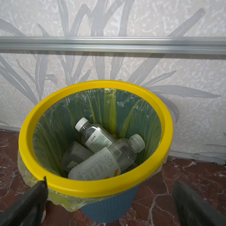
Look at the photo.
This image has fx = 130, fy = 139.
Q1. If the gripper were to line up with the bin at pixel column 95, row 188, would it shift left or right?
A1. left

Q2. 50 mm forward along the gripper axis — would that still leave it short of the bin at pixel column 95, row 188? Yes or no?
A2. no

